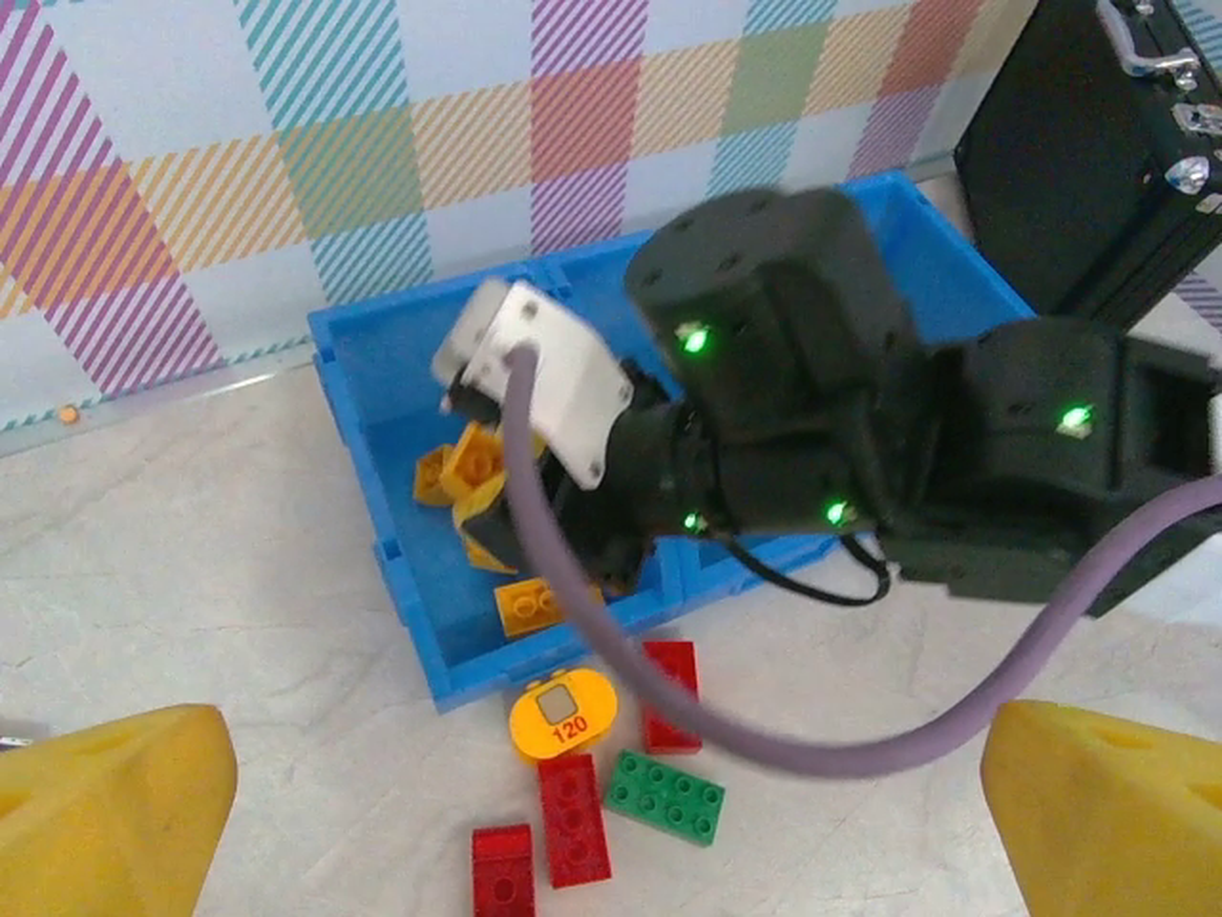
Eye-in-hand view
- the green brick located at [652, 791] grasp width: 3.1 cm
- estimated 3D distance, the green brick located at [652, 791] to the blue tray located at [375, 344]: 32.3 cm
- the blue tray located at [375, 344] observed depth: 49.0 cm
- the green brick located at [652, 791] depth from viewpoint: 42.0 cm
